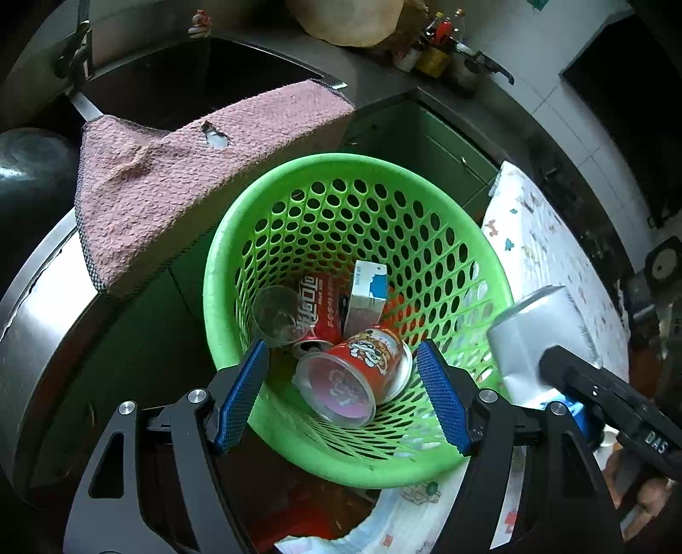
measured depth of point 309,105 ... 29.2 cm
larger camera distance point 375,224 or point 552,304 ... point 375,224
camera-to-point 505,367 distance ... 12.5 cm
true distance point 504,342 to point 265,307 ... 24.9 cm
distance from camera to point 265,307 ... 29.7 cm
